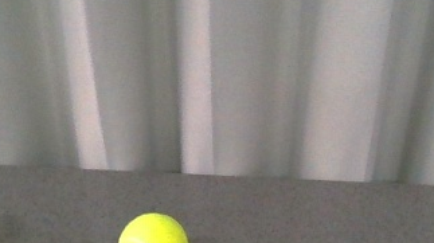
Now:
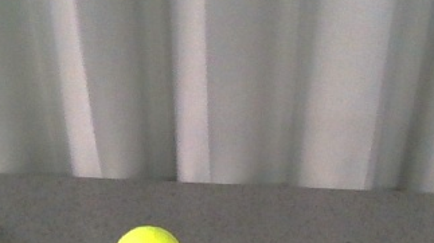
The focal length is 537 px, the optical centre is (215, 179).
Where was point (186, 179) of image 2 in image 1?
[190, 171]
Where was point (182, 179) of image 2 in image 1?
[186, 171]
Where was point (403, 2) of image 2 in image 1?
out of view
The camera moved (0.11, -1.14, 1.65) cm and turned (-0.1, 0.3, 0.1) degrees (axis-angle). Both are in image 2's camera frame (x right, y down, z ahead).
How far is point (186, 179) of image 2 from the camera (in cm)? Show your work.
In image 1: (190, 171)
Lens distortion: small
Corrected for the turn = (190, 171) rotated by (0.1, -0.3, -0.1) degrees = (187, 170)
Disparity in y = 170 - 179 = -9 px, too small to triangulate
Estimated depth ≈ 69.9 cm
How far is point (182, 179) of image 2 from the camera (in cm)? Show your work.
In image 1: (186, 171)
Lens distortion: small
Corrected for the turn = (186, 171) rotated by (0.1, -0.3, -0.1) degrees = (183, 170)
Disparity in y = 170 - 179 = -9 px, too small to triangulate
Estimated depth ≈ 70.3 cm
